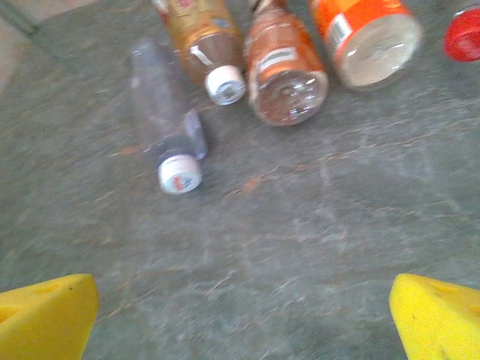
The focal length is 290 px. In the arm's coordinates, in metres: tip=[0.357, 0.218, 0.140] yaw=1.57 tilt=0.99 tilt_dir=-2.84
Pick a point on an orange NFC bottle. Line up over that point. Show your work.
Orange NFC bottle: at (287, 79)
Spot straight below the gripper: (320, 306)
Gap right in the image ≈ 0.007 m, ignoring height (the point only appears left of the landing spot because of the viewpoint)
Gap up in the image ≈ 0.144 m
Image right, in the arm's axes = (cos(yaw), sin(yaw)) = (cos(1.57), sin(1.57)) = (0.001, 1.000)
Image up, in the arm's axes = (-sin(yaw), cos(yaw)) = (-1.000, 0.001)
Move = gap right × image right + gap up × image up = 0.007 × (0.001, 1.000) + 0.144 × (-1.000, 0.001) = (-0.144, 0.007) m
Target = tip + move = (0.357, 0.218) + (-0.144, 0.007) = (0.213, 0.225) m
Distance to move = √((-0.144)² + 0.007²) = 0.144 m
Already lined up (within 0.02 m)? 0.144 ≥ 0.02, so no
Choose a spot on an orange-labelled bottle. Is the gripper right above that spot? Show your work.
Orange-labelled bottle: at (372, 37)
Spot straight below the gripper: (320, 306)
Gap right in the image ≈ 0.066 m
Gap up in the image ≈ 0.162 m
Image right, in the arm's axes = (cos(yaw), sin(yaw)) = (cos(1.57), sin(1.57)) = (0.001, 1.000)
Image up, in the arm's axes = (-sin(yaw), cos(yaw)) = (-1.000, 0.001)
Move = gap right × image right + gap up × image up = 0.066 × (0.001, 1.000) + 0.162 × (-1.000, 0.001) = (-0.162, 0.066) m
Target = tip + move = (0.357, 0.218) + (-0.162, 0.066) = (0.195, 0.284) m
Distance to move = √((-0.162)² + 0.066²) = 0.175 m
Lined up (within 0.02 m)? 0.175 ≥ 0.02, so no
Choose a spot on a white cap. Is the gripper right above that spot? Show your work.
White cap: at (223, 82)
Spot straight below the gripper: (320, 306)
Gap right in the image ≈ -0.050 m
Gap up in the image ≈ 0.174 m
Image right, in the arm's axes = (cos(yaw), sin(yaw)) = (cos(1.57), sin(1.57)) = (0.001, 1.000)
Image up, in the arm's axes = (-sin(yaw), cos(yaw)) = (-1.000, 0.001)
Move = gap right × image right + gap up × image up = -0.050 × (0.001, 1.000) + 0.174 × (-1.000, 0.001) = (-0.174, -0.050) m
Target = tip + move = (0.357, 0.218) + (-0.174, -0.050) = (0.183, 0.168) m
Distance to move = √((-0.174)² + (-0.050)²) = 0.181 m
Lined up (within 0.02 m)? 0.181 ≥ 0.02, so no
